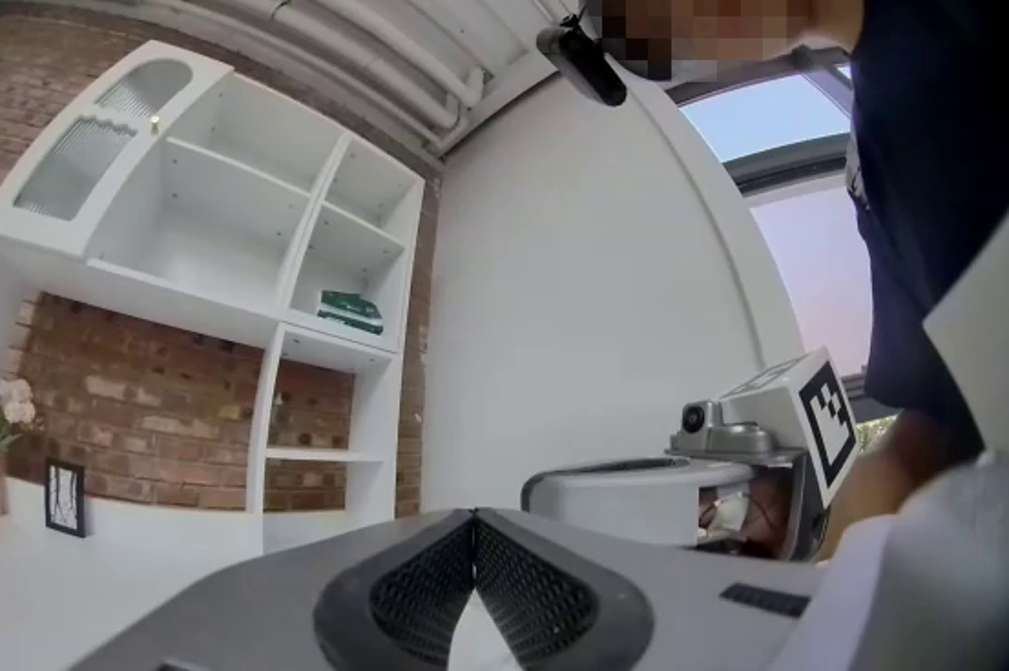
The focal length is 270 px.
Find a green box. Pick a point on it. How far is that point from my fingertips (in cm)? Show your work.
Where the fingertips would meet: pixel (492, 494), depth: about 11.0 cm
Green box: pixel (347, 312), depth: about 62.0 cm
Forward = object depth - fingertip depth = 62.0 - 11.0 = 51.0 cm
Right of the fingertips: about -31.1 cm
Down from the fingertips: about -18.8 cm
Distance = sqrt(forward^2 + right^2 + down^2) = sqrt(51.0^2 + (-31.1)^2 + (-18.8)^2) = 62.6 cm
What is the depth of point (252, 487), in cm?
43.6
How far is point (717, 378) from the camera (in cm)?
48.6
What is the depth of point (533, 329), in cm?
84.4
